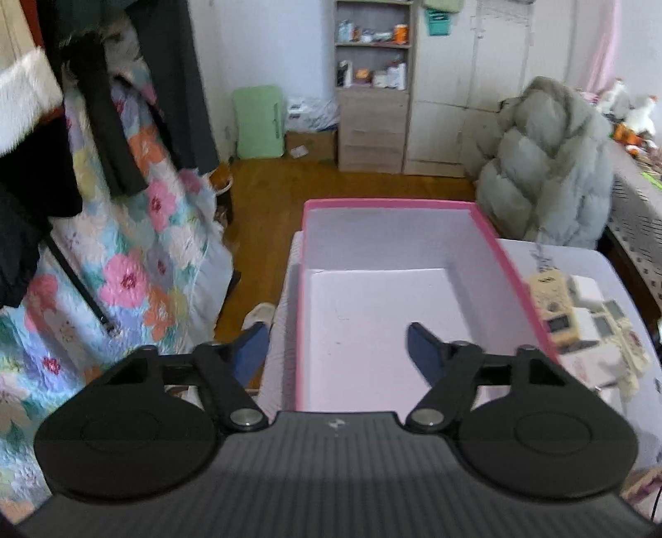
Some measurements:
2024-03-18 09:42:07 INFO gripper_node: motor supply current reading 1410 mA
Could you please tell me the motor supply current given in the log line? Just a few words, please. 1410 mA
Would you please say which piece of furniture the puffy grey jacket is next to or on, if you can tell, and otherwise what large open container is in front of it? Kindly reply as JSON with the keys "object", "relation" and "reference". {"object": "puffy grey jacket", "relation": "behind", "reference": "open white box with a pink rim"}
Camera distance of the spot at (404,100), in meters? 1.741
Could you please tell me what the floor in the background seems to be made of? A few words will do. Brown wood or wood-look flooring
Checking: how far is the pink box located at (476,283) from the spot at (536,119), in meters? 0.877
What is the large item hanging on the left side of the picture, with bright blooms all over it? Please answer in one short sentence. It is a floral-patterned fabric cover or curtain.
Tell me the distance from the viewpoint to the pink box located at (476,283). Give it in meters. 0.345
